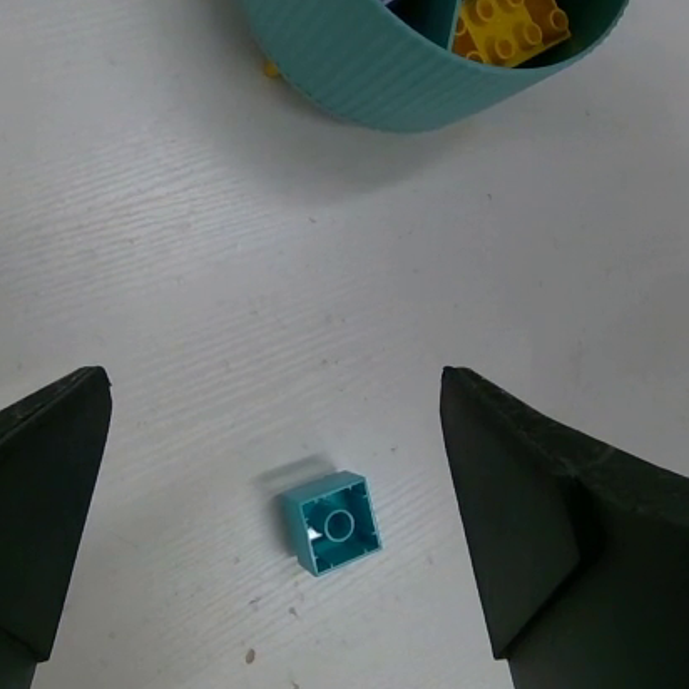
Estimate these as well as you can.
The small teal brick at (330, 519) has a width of 3.6 centimeters.
